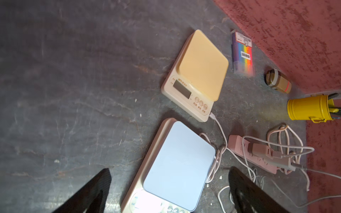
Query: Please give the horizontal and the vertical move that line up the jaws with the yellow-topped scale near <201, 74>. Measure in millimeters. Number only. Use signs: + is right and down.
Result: (75, -24)
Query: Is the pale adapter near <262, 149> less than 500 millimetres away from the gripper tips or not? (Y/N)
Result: Y
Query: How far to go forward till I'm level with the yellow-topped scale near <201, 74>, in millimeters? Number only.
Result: 216
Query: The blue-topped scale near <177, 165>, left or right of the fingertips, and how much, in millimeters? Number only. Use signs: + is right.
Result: 16
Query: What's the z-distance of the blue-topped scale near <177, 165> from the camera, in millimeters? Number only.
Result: 226
